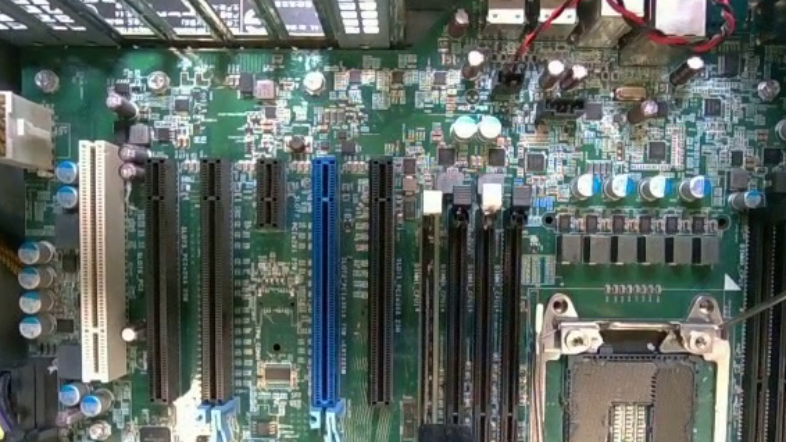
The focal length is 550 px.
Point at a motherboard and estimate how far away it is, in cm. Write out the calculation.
Position in the image: (332, 252)
Edges: (52, 312), (746, 262)
Size in pixels = sqrt((746 - 52)**2 + (312 - 262)**2) = 696 px
Real size ~ 26.4 cm
Distance = focal length * real size / size in pixels = 550 * 26.4 / 696 = 20.9 cm
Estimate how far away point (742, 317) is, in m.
0.191
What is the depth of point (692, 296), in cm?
20.7
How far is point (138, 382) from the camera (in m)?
0.207
